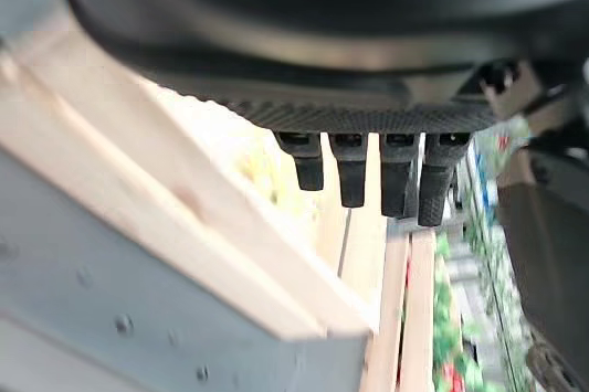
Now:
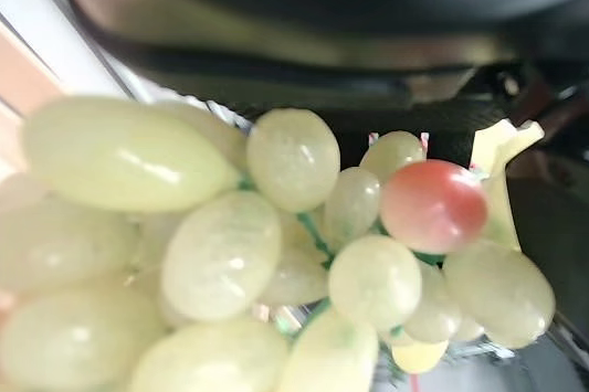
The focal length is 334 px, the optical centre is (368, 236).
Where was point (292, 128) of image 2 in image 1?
moved
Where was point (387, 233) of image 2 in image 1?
out of view
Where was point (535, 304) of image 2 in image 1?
out of view
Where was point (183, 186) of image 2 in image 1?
out of view
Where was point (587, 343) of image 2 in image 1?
on the gripper
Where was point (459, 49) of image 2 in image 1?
on the gripper
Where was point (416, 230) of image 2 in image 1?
out of view
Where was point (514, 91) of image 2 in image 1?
on the gripper
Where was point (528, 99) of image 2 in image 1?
on the gripper
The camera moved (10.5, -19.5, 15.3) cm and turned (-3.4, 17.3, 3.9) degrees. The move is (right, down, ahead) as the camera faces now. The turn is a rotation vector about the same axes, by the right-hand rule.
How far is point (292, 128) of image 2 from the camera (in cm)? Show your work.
Match in image 1: it moved, so can't triangulate
Estimated depth ≈ 6.5 cm
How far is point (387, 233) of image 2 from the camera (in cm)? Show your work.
Match in image 1: out of view, so can't triangulate
Estimated depth ≈ 7.9 cm
